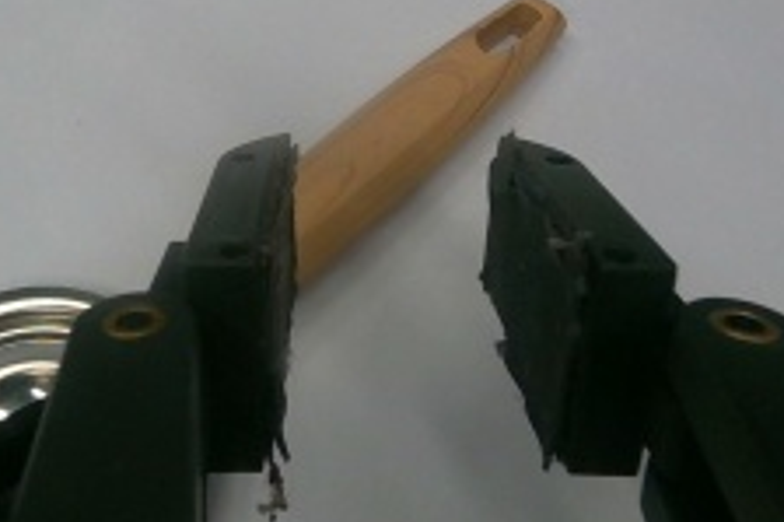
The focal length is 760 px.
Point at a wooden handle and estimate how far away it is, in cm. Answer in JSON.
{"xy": [418, 110], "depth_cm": 17.7}
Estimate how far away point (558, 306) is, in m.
0.08
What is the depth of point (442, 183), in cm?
18.6
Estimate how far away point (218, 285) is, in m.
0.08
